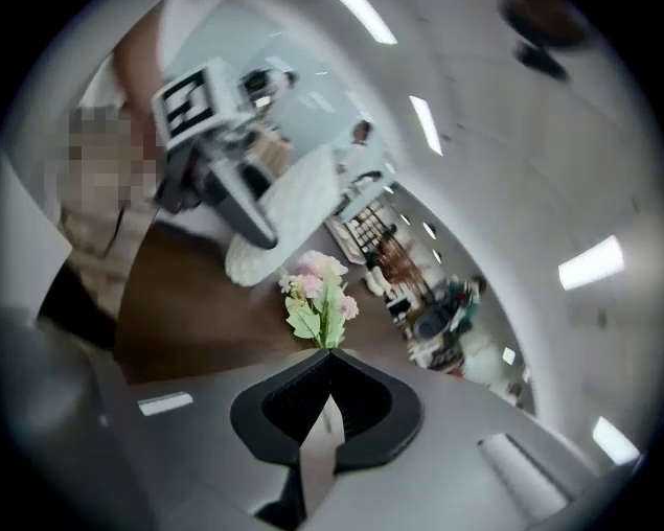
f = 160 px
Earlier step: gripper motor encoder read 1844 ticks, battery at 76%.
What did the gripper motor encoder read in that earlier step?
1844 ticks
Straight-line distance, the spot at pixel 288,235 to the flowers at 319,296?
11.9 centimetres
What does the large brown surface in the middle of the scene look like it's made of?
Dark brown wood
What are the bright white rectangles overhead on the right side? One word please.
Lights
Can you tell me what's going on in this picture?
A fisheye view from a gripper shows pink flowers with green leaves just beyond its black jaws, with a brown table, another gripper-like device and a busy room with people behind.
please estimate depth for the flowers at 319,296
24.5 centimetres
